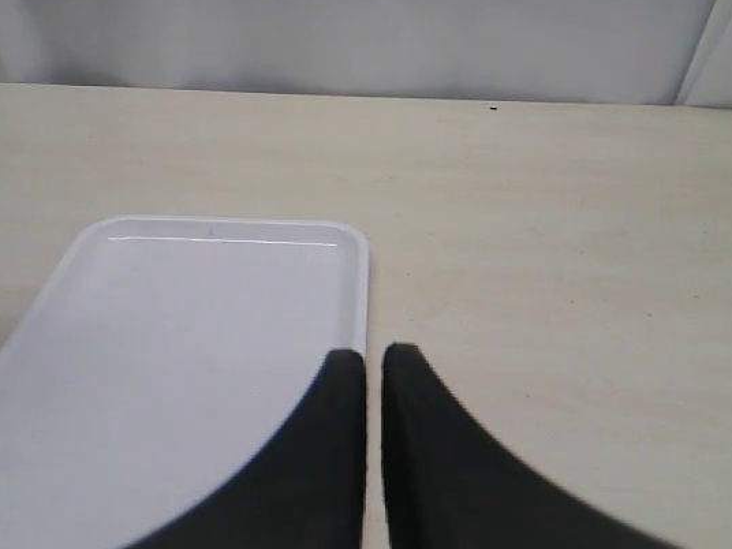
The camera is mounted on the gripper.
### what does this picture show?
two dark gripper fingers over a pale wooden surface with a shallow white tray on the left.

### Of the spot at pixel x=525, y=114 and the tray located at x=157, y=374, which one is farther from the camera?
The spot at pixel x=525, y=114

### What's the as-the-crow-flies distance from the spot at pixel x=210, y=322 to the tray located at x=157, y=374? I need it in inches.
1.8 in

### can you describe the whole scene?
a light wood tabletop fills most of the view, with an empty-looking white tray at the left and bare wood with a few small dark specks to the right. two dark gripper fingers come up from the bottom, and a plain greyish-white surface runs along the top behind the table.

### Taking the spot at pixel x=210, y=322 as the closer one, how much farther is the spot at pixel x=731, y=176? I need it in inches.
6.1 in

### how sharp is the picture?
a bit soft, fingertips blurry

